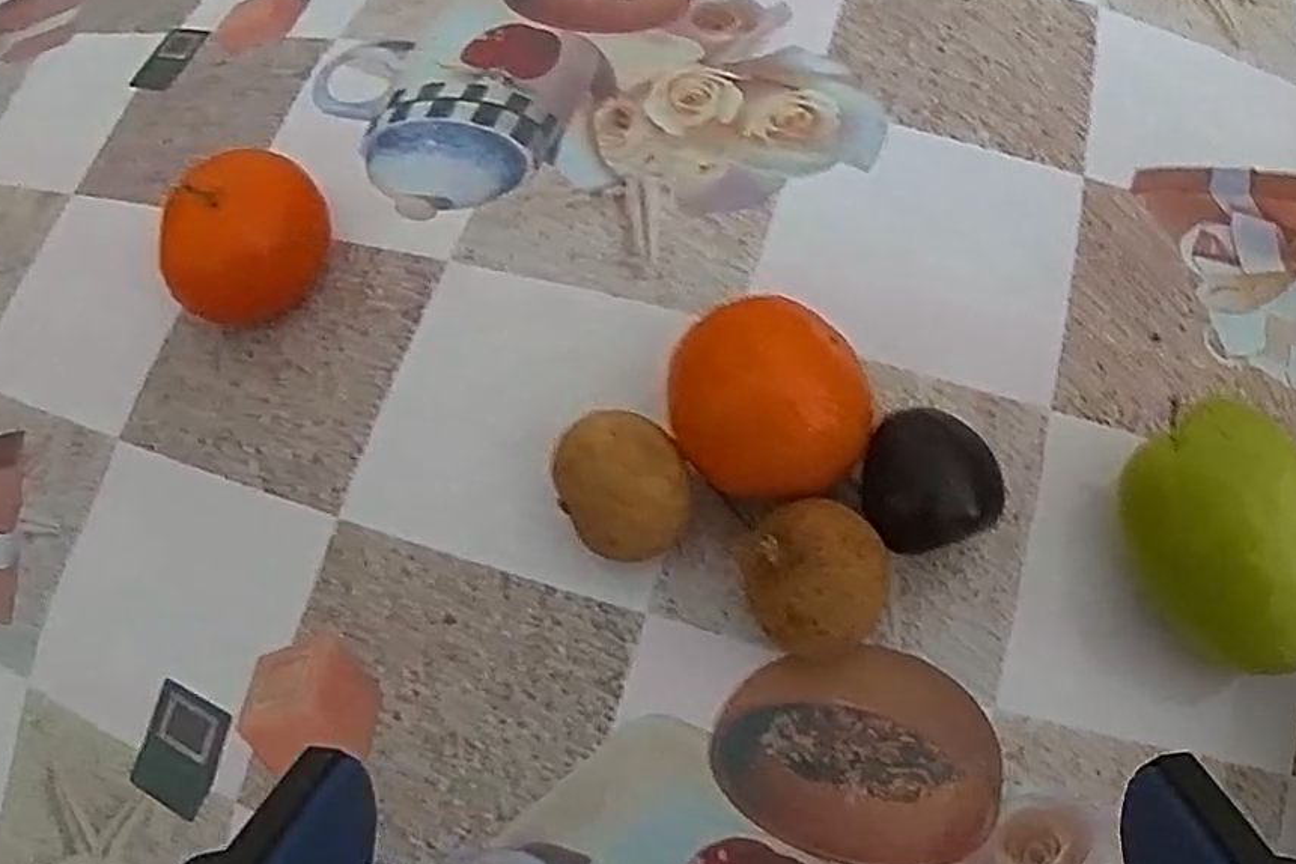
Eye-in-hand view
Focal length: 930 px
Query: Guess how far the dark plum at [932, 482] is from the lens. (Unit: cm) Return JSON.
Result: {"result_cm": 15.3}
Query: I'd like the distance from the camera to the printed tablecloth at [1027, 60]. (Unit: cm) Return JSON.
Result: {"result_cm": 20.5}
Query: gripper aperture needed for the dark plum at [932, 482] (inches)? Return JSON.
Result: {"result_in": 1.0}
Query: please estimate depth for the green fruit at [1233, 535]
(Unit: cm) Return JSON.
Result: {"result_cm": 13.6}
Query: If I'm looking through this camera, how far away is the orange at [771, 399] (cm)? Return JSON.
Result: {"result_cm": 14.7}
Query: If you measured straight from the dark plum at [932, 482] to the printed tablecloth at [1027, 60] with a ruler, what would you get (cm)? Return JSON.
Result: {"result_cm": 12.4}
